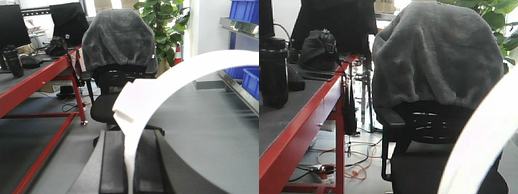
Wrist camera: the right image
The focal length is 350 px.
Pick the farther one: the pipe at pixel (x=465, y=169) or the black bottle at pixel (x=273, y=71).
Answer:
The black bottle.
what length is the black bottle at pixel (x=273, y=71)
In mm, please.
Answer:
~213 mm.
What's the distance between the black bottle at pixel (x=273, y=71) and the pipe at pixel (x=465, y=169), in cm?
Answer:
~110.9 cm.
